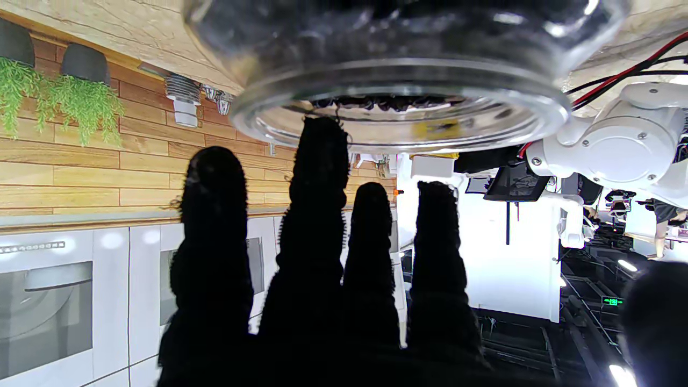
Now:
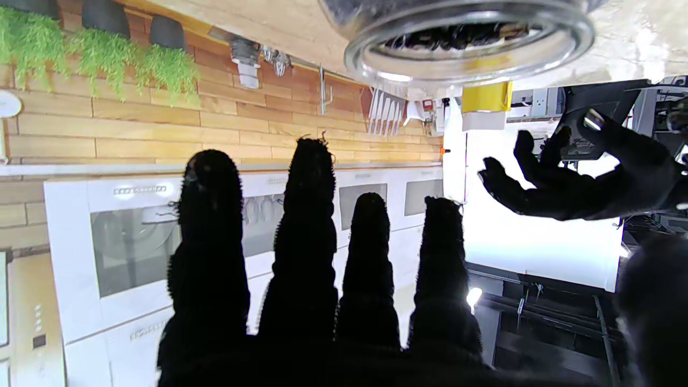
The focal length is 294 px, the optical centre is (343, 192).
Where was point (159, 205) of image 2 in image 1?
[54, 265]
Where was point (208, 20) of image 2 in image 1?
[130, 53]
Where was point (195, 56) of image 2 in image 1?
[120, 91]
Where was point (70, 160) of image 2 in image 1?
out of view
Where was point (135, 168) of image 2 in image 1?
[22, 220]
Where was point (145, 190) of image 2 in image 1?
[34, 247]
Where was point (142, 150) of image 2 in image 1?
[35, 198]
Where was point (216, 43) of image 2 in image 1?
[148, 78]
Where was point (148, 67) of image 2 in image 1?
[55, 100]
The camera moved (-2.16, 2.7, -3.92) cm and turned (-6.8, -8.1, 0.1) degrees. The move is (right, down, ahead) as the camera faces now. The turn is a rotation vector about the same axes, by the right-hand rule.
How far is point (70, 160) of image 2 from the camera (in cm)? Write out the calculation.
Same point in image 1: out of view, so can't triangulate
Estimated depth: about 38.7 cm
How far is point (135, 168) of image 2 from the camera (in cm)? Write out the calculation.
Same point in image 1: (22, 220)
Lens distortion: too large to triangulate
Estimated depth: about 44.2 cm
